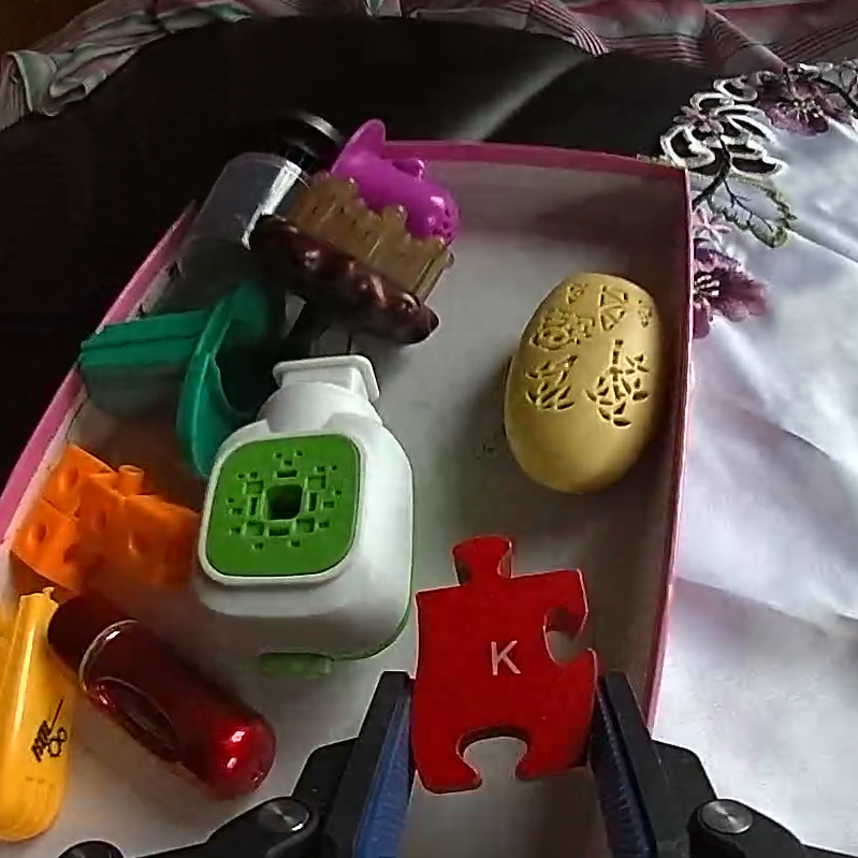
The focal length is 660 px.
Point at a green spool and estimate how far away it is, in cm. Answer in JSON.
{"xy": [195, 365], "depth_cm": 16.7}
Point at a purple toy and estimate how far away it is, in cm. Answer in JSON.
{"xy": [398, 188], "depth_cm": 20.9}
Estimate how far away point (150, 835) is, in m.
0.143
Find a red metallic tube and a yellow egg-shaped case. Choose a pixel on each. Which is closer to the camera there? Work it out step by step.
Red metallic tube: at (162, 711), depth ≈ 13.6 cm
Yellow egg-shaped case: at (585, 383), depth ≈ 16.6 cm
Depths: 13.6 < 16.6
Answer: red metallic tube
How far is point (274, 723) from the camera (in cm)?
15.8
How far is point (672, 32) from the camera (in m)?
0.422
